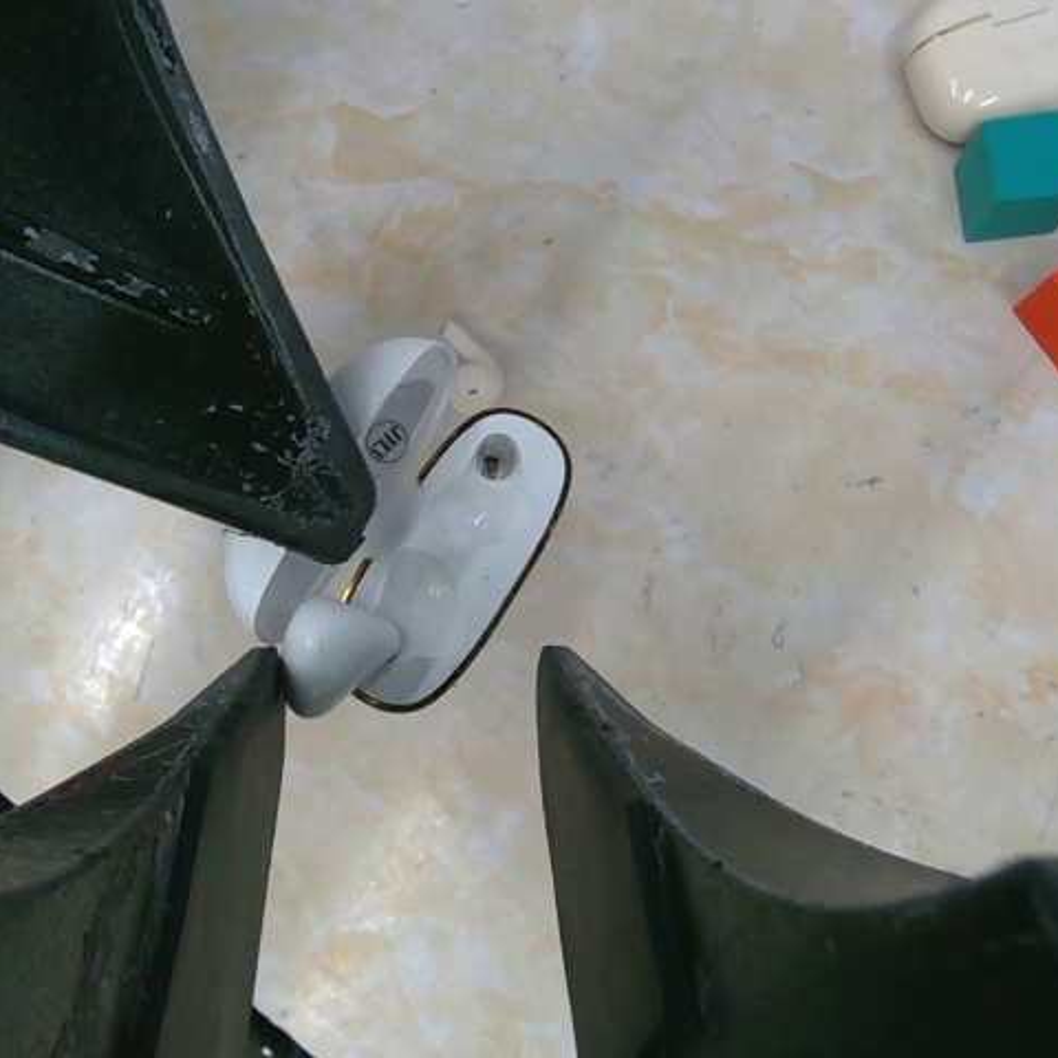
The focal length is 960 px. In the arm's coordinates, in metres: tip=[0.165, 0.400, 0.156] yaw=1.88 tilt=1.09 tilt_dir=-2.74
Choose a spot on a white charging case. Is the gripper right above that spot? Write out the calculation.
White charging case: pixel (1003, 56)
Going straight down, the gripper lands at: (411, 666)
Gap right in the image ~ 0.149 m
Gap up in the image ~ 0.178 m
Image right, in the arm's axes = (cos(yaw), sin(yaw)) = (cos(1.88), sin(1.88)) = (-0.304, 0.953)
Image up, in the arm's axes = (-sin(yaw), cos(yaw)) = (-0.953, -0.304)
Move = gap right * image right + gap up * image up = 0.149 * (-0.304, 0.953) + 0.178 * (-0.953, -0.304) = (-0.215, 0.088) m
Target = tip + move = (0.165, 0.400) + (-0.215, 0.088) = (-0.050, 0.488) m
Length of the move = sqrt((-0.215)**2 + 0.088**2) = 0.232 m
Lined up (within 0.02 m)? 0.232 >= 0.02, so no
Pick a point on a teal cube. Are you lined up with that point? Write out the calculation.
Teal cube: pixel (1023, 166)
Going straight down, the gripper lands at: (411, 666)
Gap right in the image ~ 0.151 m
Gap up in the image ~ 0.143 m
Image right, in the arm's axes = (cos(yaw), sin(yaw)) = (cos(1.88), sin(1.88)) = (-0.304, 0.953)
Image up, in the arm's axes = (-sin(yaw), cos(yaw)) = (-0.953, -0.304)
Move = gap right * image right + gap up * image up = 0.151 * (-0.304, 0.953) + 0.143 * (-0.953, -0.304) = (-0.182, 0.100) m
Target = tip + move = (0.165, 0.400) + (-0.182, 0.100) = (-0.017, 0.500) m
Length of the move = sqrt((-0.182)**2 + 0.100**2) = 0.208 m
Lined up (within 0.02 m)? 0.208 >= 0.02, so no
